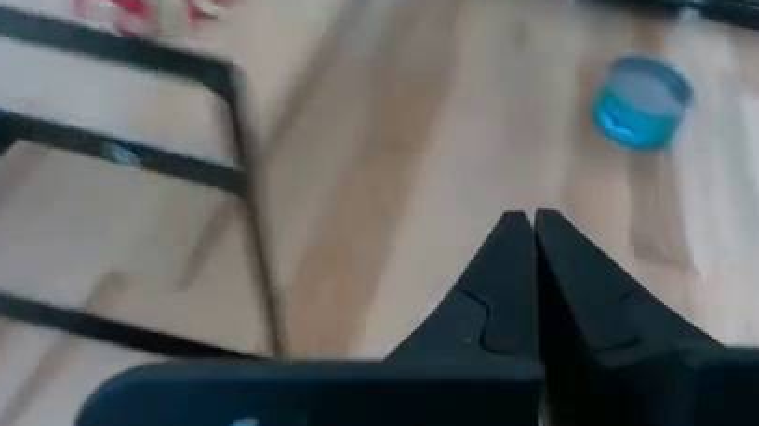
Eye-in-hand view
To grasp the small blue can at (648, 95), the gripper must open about 5 cm.
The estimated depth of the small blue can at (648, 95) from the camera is 40 cm.
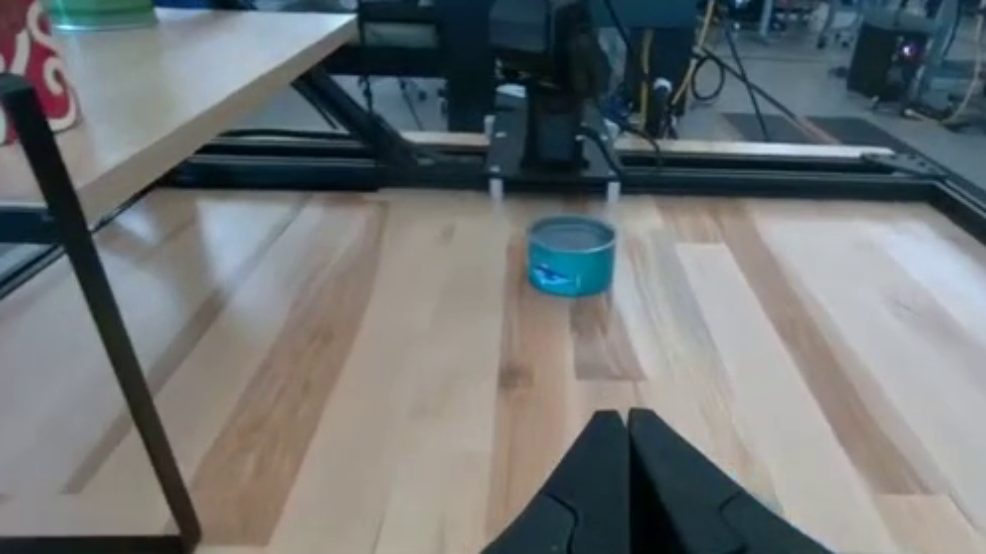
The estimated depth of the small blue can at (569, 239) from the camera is 46 cm.
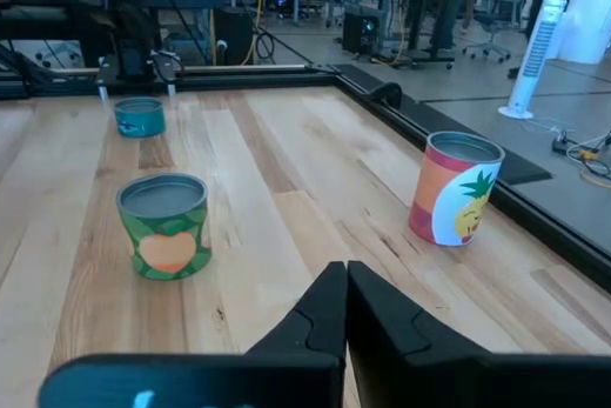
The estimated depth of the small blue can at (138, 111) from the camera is 51 cm.
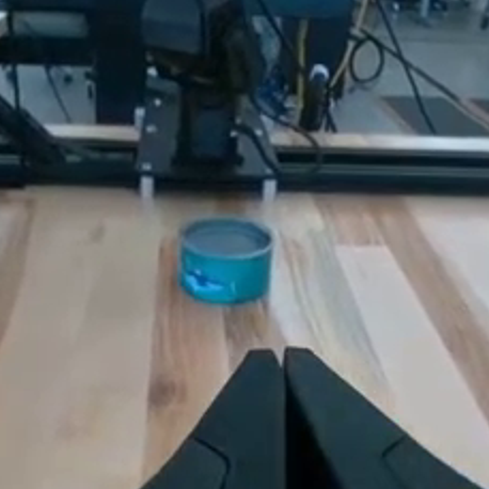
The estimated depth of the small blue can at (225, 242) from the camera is 47 cm.
